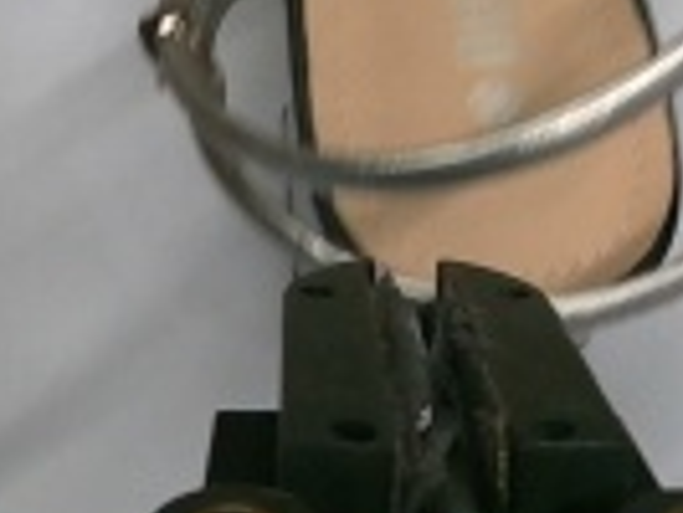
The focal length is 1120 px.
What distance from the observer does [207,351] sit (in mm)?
194

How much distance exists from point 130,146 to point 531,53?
79 mm

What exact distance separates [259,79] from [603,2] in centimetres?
7.0

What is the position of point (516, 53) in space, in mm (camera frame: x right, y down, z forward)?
(25, -29, 165)

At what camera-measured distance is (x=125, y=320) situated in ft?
0.64

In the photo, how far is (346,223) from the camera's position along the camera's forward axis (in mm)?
159

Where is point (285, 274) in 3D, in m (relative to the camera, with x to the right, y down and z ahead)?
(-0.010, 0.003, 0.200)

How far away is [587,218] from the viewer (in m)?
0.15

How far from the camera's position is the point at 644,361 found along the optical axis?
19.8cm

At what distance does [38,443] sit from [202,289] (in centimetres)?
3.9

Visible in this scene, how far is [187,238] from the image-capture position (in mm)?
201

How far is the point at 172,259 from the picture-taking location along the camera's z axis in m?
0.20

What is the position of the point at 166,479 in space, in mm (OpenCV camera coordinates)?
(-30, 38, 187)

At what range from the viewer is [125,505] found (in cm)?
18.5

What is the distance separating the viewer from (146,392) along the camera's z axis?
191 mm
